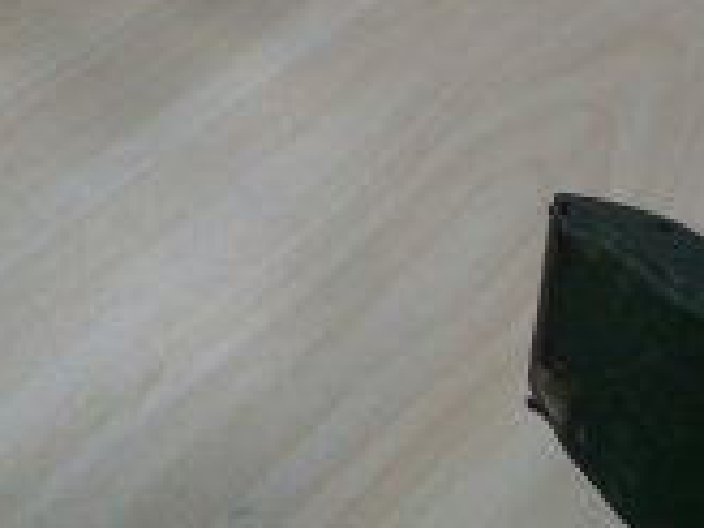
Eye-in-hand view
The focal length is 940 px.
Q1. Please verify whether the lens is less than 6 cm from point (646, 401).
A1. No

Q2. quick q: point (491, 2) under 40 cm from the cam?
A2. Yes

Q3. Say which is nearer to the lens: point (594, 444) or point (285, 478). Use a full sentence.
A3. Of point (594, 444) and point (285, 478), nearest the camera position is point (594, 444).

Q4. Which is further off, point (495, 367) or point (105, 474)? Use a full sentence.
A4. Between point (495, 367) and point (105, 474), the greater distance from the camera belongs to point (495, 367).

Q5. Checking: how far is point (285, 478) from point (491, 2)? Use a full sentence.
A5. The real-world distance between point (285, 478) and point (491, 2) is approximately 11.7 cm.

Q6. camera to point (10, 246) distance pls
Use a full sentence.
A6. Point (10, 246) has a depth from the camera of 14.5 cm.

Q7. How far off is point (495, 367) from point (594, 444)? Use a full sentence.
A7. The segment joining point (594, 444) and point (495, 367) has a length of 6.3 cm.

